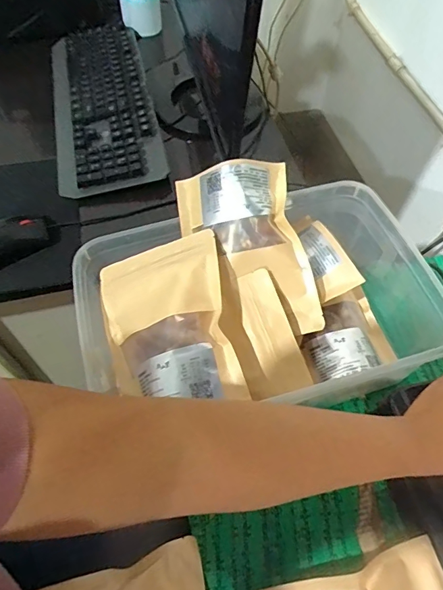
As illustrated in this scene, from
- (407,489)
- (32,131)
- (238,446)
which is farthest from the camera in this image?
(32,131)

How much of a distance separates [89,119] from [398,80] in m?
0.733

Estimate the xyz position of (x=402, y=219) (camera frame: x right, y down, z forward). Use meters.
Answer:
(0.456, -0.192, 1.086)

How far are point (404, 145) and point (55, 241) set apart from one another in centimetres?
87.3

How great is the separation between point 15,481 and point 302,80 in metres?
1.480

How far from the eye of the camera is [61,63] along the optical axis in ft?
2.669

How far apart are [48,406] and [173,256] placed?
0.245m

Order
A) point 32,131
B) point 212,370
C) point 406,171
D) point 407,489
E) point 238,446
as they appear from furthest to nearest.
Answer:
point 406,171 → point 32,131 → point 407,489 → point 212,370 → point 238,446

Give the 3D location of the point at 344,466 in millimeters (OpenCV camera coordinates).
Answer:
(90, 126, 315)

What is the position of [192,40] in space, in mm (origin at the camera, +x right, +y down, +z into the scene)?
(-61, -543, 917)

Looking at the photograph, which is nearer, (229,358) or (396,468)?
(396,468)

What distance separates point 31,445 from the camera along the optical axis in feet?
0.760

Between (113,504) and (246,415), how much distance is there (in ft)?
0.333

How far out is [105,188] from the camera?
0.620 m

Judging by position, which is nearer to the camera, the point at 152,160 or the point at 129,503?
the point at 129,503

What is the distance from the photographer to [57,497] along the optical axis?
23.4 cm

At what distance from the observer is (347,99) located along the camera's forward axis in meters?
1.276

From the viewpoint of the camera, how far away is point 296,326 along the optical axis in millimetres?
462

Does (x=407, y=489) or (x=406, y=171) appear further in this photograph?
(x=406, y=171)

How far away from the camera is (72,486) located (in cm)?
23.7

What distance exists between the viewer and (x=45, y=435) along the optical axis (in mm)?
238

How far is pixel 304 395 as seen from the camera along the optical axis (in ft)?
1.260

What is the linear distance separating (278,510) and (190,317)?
222mm
